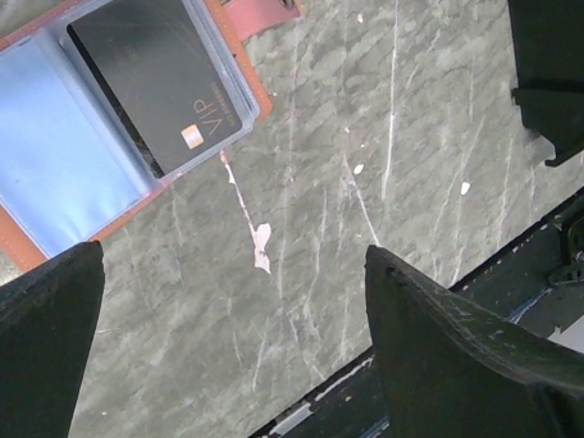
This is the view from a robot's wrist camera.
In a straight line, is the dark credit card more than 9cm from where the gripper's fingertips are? yes
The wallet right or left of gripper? left
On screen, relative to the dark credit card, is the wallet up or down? down
